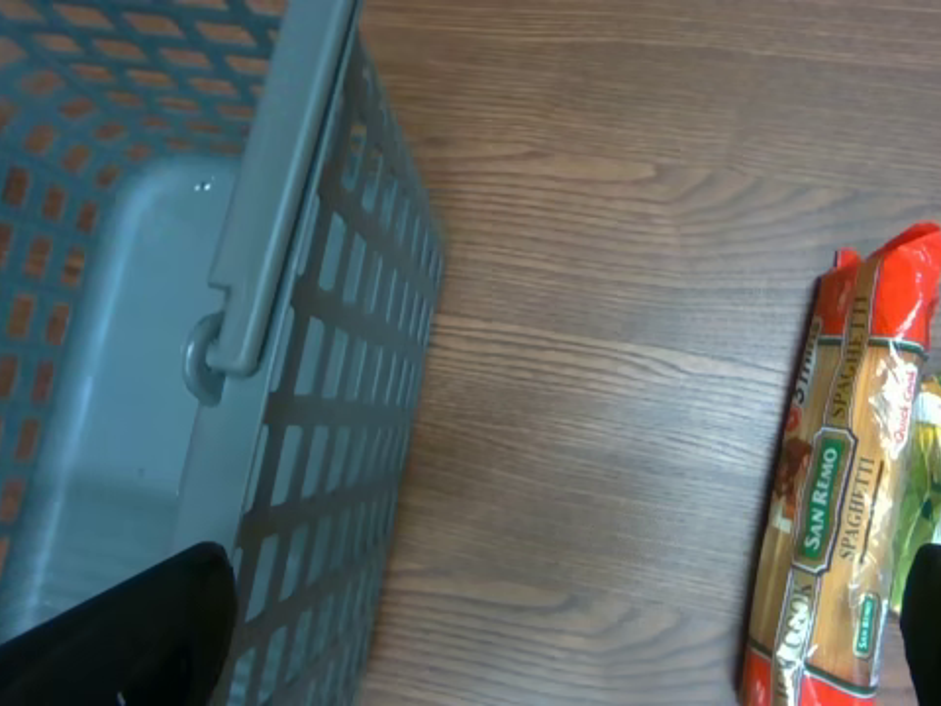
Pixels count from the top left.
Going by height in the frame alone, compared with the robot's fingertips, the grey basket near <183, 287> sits higher.
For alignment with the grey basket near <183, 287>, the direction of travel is left.
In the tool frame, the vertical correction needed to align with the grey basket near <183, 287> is 7.9 centimeters down.
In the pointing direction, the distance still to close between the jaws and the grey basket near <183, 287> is 34.5 centimeters.
